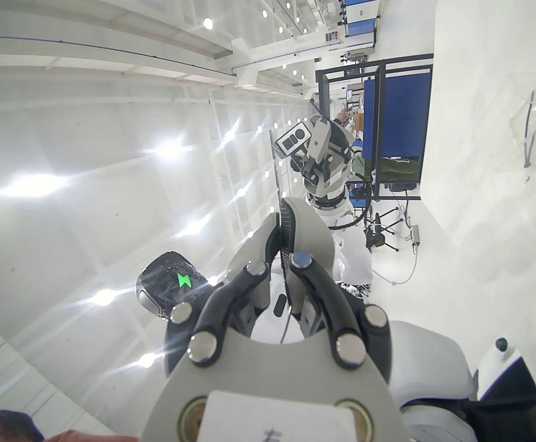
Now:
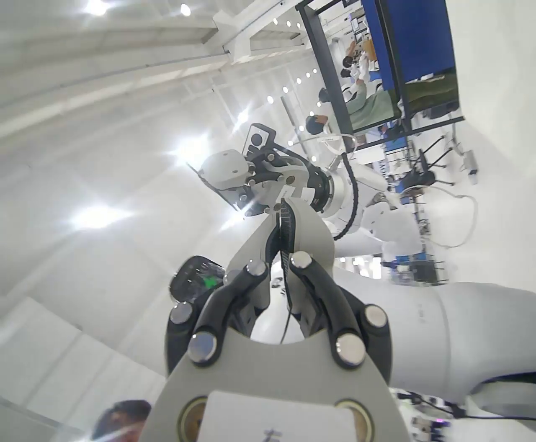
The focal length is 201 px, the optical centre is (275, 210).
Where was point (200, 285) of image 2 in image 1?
[174, 281]
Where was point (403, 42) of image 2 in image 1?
[383, 125]
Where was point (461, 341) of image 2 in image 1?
[396, 365]
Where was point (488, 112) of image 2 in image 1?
[438, 199]
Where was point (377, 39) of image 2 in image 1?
[364, 115]
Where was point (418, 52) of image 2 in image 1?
[393, 136]
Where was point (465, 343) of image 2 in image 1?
[399, 367]
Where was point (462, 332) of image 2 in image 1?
[397, 358]
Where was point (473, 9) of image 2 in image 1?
[446, 127]
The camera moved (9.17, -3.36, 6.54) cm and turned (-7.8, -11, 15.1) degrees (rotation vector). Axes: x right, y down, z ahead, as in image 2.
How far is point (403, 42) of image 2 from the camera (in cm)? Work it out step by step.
Same point in image 1: (383, 125)
Lens distortion: too large to triangulate
Depth by eye ≈ 125.5 cm
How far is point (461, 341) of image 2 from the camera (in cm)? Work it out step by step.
Same point in image 1: (396, 365)
Lens distortion: too large to triangulate
Depth by eye ≈ 32.7 cm
